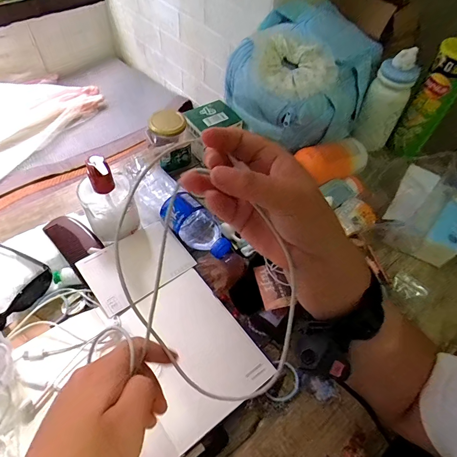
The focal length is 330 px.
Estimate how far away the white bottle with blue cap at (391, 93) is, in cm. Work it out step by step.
Edge pixels: (416, 46), (365, 148)
True size ≈ 21.9 cm
Size in pixels = √((416 − 365)² + (148 − 46)²) = 114 px
Depth = focal length × true size ÷ size in pixels = 330 × 21.9 ÷ 114 = 63.4 cm
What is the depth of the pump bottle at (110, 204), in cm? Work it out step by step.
Edge pixels: (88, 158), (125, 237)
True size ≈ 12.5 cm
Size in pixels = √((125 − 88)² + (237 − 158)²) = 87 px
Depth = focal length × true size ÷ size in pixels = 330 × 12.5 ÷ 87 = 47.4 cm
